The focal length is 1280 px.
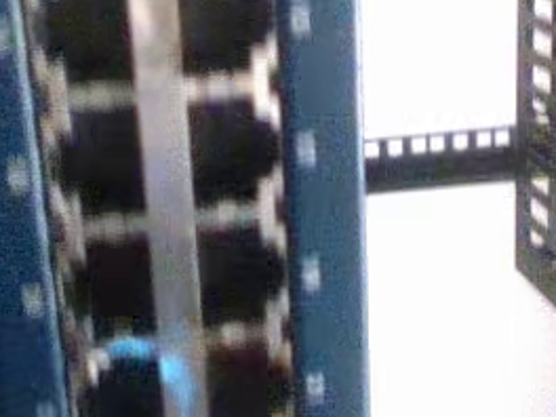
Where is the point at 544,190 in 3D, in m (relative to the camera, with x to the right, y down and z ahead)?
(0.118, -0.008, 0.568)

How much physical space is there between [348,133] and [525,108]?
18.02 inches

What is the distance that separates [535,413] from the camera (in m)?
3.478

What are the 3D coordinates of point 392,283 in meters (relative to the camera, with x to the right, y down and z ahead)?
(0.294, 0.191, 3.272)

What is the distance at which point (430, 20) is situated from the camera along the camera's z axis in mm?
964

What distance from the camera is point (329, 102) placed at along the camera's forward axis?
0.458 feet

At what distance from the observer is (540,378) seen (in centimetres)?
344.8

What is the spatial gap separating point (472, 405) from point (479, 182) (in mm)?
2577

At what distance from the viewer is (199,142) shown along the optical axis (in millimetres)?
139

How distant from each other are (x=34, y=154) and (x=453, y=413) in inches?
133.34

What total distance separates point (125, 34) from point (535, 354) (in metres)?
3.389

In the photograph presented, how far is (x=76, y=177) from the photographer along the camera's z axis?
138 millimetres

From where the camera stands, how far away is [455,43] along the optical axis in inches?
38.11

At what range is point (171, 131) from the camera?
13.8 centimetres

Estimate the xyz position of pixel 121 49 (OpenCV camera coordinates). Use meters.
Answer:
(-0.016, -0.016, 0.134)

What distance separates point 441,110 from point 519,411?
2.620m

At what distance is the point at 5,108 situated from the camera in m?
0.134

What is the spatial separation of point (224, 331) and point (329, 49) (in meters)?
0.034
